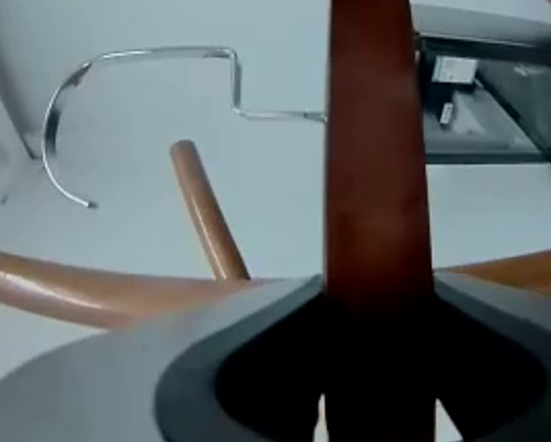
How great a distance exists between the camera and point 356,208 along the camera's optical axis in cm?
10.1

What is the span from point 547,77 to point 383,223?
3.163 feet

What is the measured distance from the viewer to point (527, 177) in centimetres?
111.2

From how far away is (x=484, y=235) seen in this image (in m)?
0.997

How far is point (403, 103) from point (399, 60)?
15mm

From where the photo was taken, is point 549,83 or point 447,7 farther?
point 447,7

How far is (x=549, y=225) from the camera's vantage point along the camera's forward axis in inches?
37.83

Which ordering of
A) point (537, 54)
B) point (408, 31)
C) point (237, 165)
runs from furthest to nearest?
point (237, 165) → point (537, 54) → point (408, 31)

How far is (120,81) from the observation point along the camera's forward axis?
3.809ft

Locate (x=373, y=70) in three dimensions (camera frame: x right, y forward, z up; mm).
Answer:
(29, 84, 46)

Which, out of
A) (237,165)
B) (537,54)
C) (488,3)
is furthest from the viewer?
(237,165)

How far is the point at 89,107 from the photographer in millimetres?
1281

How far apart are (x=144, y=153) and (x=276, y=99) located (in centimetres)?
68.7

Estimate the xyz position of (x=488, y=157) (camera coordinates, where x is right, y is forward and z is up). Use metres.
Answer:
(0.669, 0.821, 0.172)

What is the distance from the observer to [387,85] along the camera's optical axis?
83 millimetres

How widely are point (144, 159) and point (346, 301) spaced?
4.881 feet

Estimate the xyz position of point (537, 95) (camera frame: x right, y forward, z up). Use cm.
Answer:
(77.7, 65.6, 33.7)

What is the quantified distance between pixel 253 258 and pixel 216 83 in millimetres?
651

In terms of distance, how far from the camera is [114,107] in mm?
1267

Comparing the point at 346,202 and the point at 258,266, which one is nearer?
the point at 346,202

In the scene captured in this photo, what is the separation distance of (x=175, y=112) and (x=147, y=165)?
0.294 meters

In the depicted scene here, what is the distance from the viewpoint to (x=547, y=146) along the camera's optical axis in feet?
2.618
